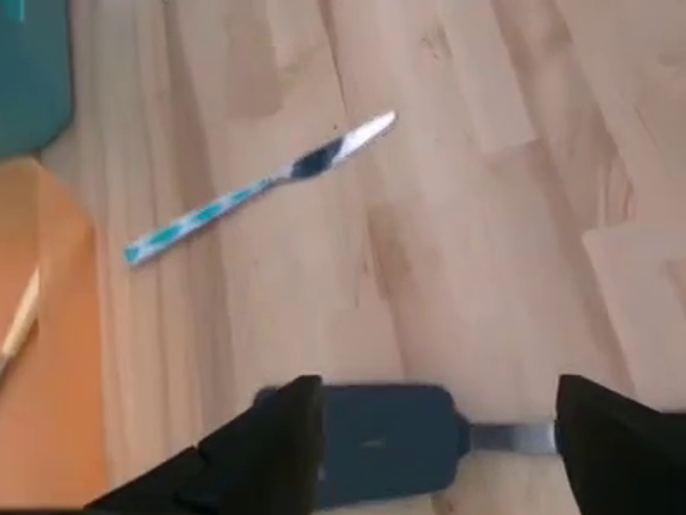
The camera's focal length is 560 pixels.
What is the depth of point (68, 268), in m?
0.39
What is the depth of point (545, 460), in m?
0.34
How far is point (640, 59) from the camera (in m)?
0.42
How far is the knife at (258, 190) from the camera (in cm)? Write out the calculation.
Physical span ≈ 22.4 cm
Opposite edges: (125, 259), (393, 122)
Span in the image = √((393 − 125)² + (259 − 122)²) = 301 px
Depth = focal length × physical span / span in the image = 560 × 22.4 / 301 = 41.7 cm
